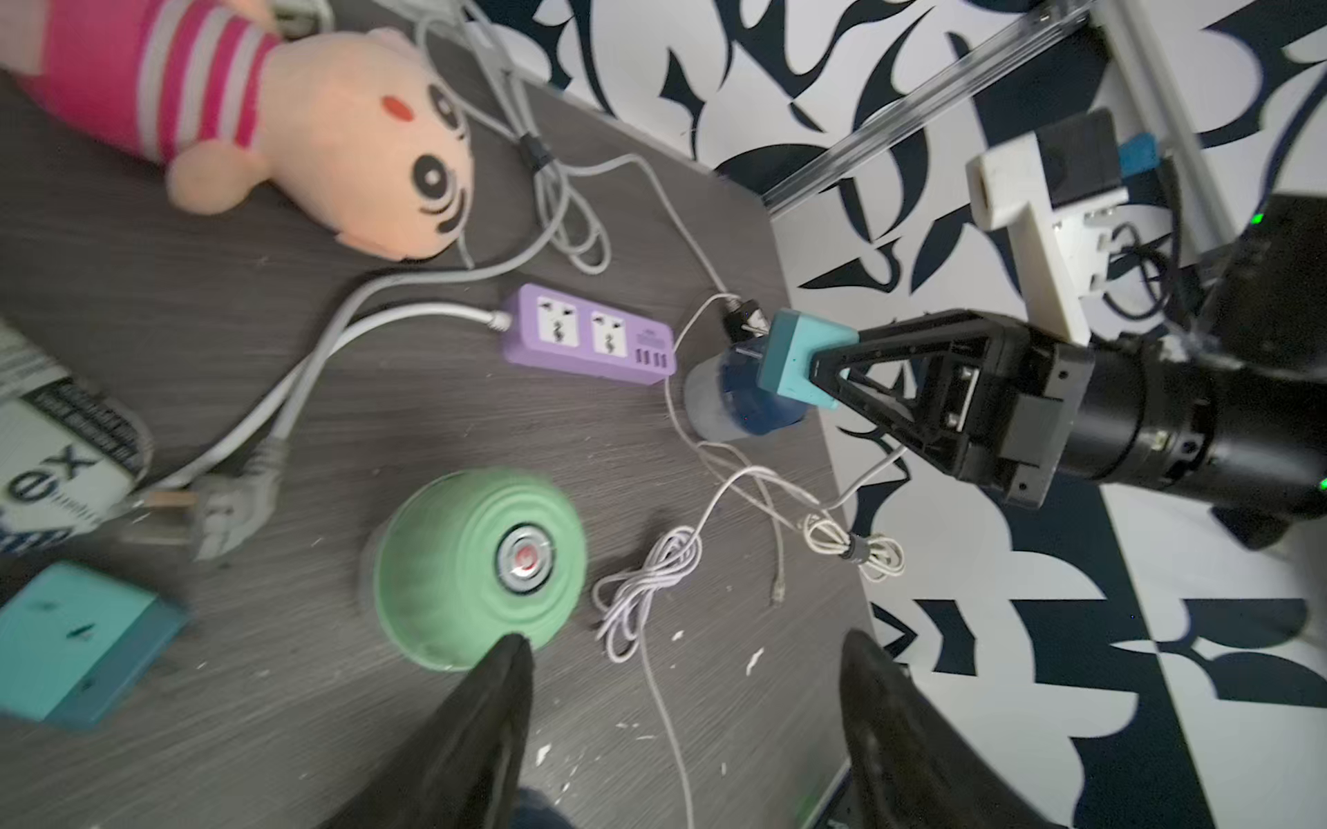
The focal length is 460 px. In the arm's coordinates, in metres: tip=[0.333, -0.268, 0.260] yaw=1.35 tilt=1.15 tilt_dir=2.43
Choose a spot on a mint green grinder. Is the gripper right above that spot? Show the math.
Mint green grinder: at (477, 568)
Going straight down, the gripper lands at: (349, 654)
Offset right in the picture ≈ 0.011 m
Offset up in the picture ≈ 0.030 m
Picture right, in the arm's axes = (cos(yaw), sin(yaw)) = (cos(1.35), sin(1.35)) = (0.219, 0.976)
Picture up, in the arm's axes = (-sin(yaw), cos(yaw)) = (-0.976, 0.219)
Move = offset right × picture right + offset up × picture up = 0.011 × (0.219, 0.976) + 0.030 × (-0.976, 0.219) = (-0.027, 0.017) m
New position = tip + move = (0.333, -0.268) + (-0.027, 0.017) = (0.306, -0.251) m
Length of the move = √((-0.027)² + 0.017²) = 0.032 m
Lined up (within 0.02 m)? 0.032 ≥ 0.02, so no
